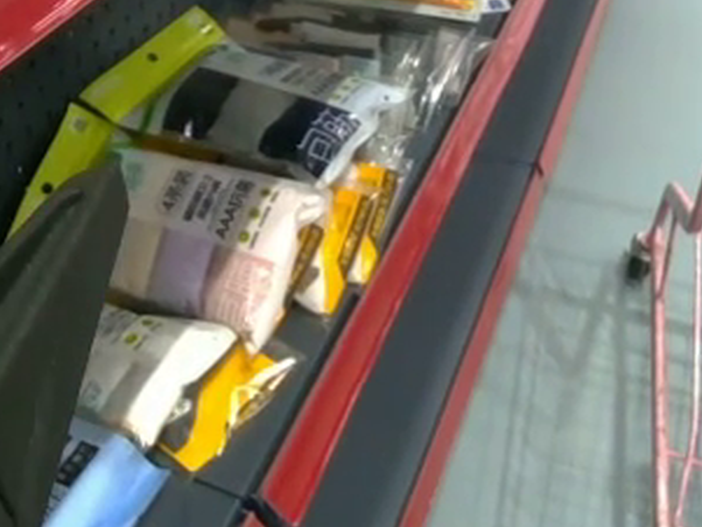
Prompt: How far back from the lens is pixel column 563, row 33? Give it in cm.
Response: 148 cm

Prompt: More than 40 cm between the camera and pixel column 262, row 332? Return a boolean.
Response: true

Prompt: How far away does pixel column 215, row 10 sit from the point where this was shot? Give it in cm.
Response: 83 cm

